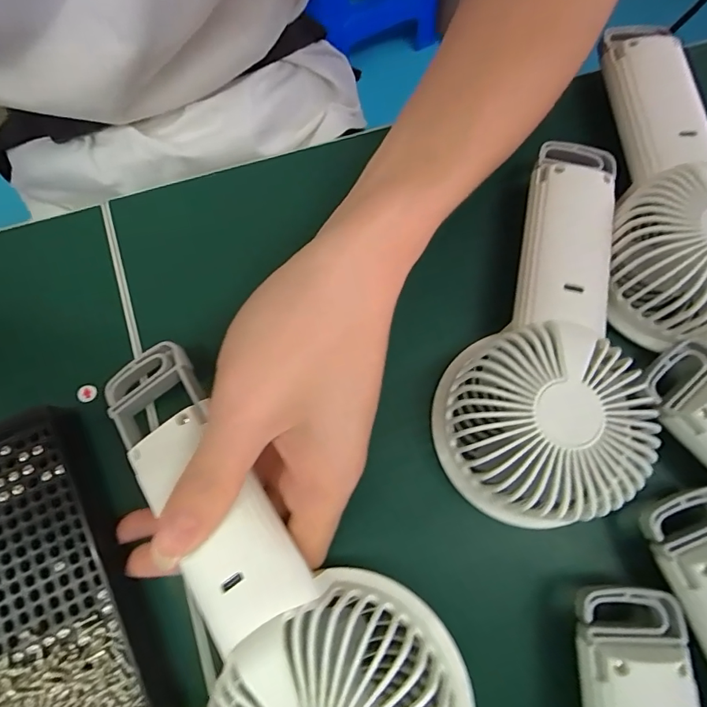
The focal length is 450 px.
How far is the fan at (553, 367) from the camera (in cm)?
20.8
